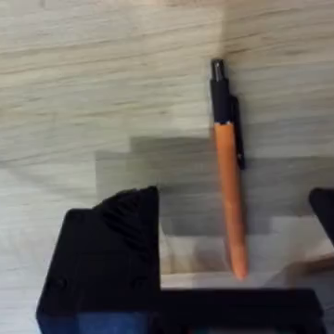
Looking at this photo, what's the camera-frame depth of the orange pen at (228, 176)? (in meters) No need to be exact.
Close to 0.20m.
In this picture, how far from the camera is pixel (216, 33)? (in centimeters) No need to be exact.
It's about 17cm away.
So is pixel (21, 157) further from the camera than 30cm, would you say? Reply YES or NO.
NO
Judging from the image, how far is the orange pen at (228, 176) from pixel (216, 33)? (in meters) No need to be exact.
~0.08m
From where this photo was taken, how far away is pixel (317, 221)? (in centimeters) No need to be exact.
The camera is 22cm from pixel (317, 221).
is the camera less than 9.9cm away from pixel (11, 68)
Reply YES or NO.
NO
